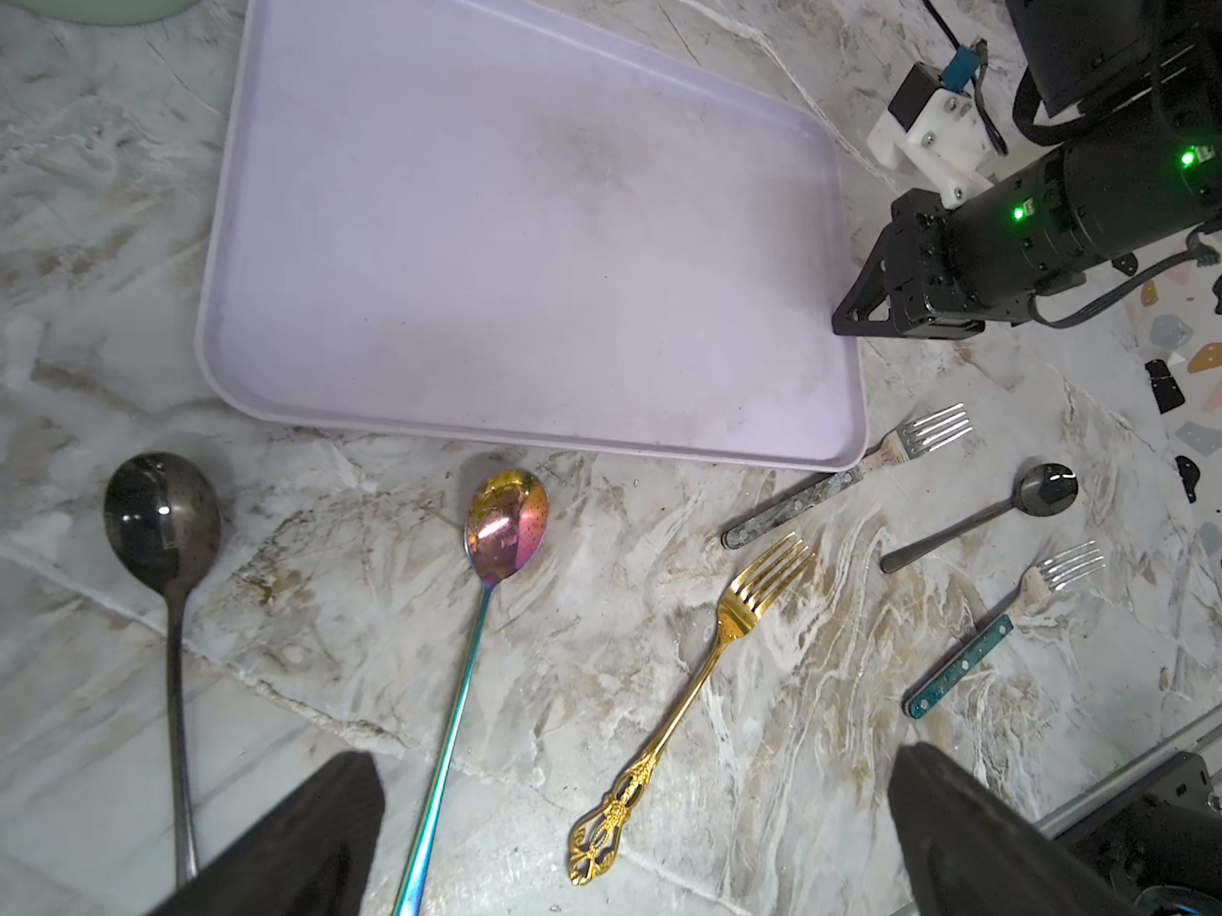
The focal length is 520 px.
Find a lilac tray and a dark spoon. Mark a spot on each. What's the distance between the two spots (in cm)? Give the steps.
Lilac tray: pixel (531, 233), depth ≈ 30.6 cm
Dark spoon: pixel (160, 508), depth ≈ 20.5 cm
Offset across the image ≈ 19.0 cm
Depth offset = 30.6 − 20.5 = 10.1 cm
Total distance = √(offset across the image² + depth offset²) = √(19.0² + 10.1²) = 21.5 cm
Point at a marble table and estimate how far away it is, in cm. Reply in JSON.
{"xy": [790, 801], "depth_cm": 30.2}
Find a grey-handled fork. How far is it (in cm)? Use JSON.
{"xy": [848, 476], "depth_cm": 36.3}
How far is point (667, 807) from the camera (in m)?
0.28
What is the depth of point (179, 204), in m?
0.24
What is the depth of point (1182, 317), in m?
0.57
